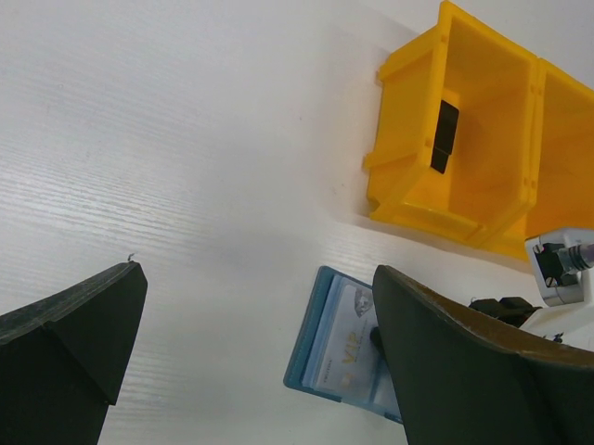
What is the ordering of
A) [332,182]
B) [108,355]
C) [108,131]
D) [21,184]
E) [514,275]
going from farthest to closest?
[514,275], [332,182], [108,131], [21,184], [108,355]

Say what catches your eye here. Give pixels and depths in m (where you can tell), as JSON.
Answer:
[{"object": "holder", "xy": [326, 343], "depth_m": 0.330}, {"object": "tray", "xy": [414, 185]}]

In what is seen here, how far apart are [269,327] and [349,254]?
9.6 centimetres

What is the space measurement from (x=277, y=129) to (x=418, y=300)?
0.833 feet

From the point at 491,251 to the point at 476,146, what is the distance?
0.115 metres

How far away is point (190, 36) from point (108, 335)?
0.264m

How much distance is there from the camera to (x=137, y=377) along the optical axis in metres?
0.267

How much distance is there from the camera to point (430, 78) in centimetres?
32.3

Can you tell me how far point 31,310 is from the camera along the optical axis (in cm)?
9.1

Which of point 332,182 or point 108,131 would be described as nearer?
point 108,131

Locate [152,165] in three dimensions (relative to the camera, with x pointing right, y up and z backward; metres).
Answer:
(-0.105, 0.041, -0.285)

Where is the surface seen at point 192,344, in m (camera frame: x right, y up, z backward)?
(-0.076, -0.089, -0.287)

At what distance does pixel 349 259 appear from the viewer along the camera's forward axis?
14.01 inches

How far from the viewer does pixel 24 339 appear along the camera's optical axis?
0.247 feet

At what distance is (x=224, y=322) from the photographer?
299 millimetres

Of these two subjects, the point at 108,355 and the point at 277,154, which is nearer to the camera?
the point at 108,355

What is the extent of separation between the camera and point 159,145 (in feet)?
0.947

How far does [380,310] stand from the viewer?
14.2 centimetres
